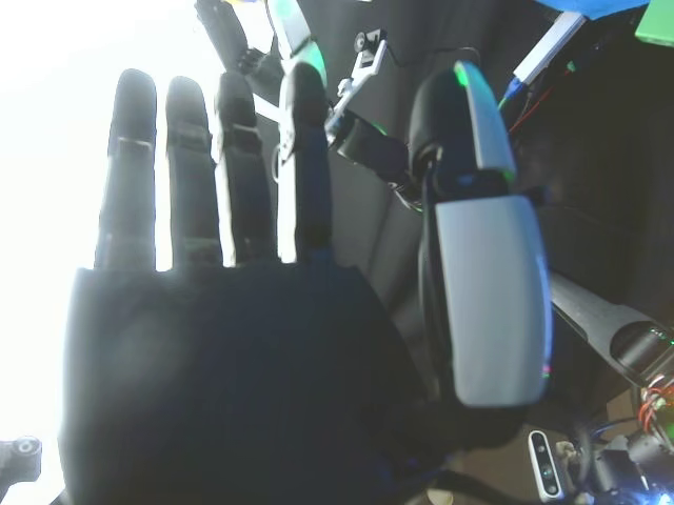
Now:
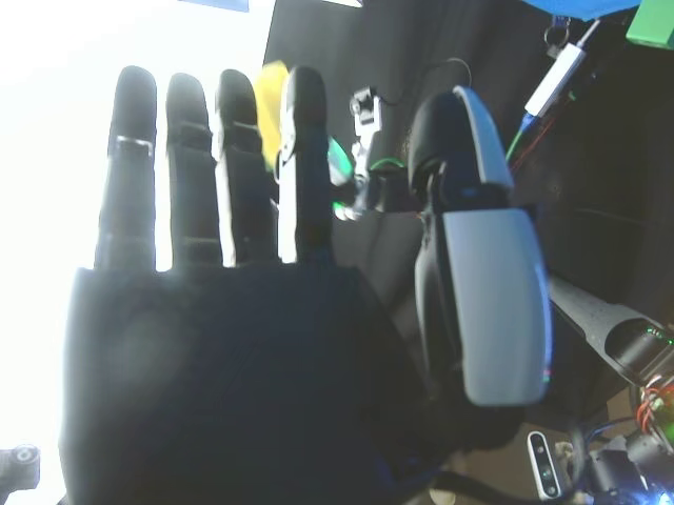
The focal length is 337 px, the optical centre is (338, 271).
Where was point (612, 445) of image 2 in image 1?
[613, 445]
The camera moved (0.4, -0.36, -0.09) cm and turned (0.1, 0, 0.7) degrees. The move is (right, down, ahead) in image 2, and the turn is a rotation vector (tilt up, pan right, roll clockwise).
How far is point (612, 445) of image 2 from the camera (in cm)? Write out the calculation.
Match in image 1: (613, 445)
Lens distortion: too large to triangulate
Depth by eye ≈ 36.8 cm
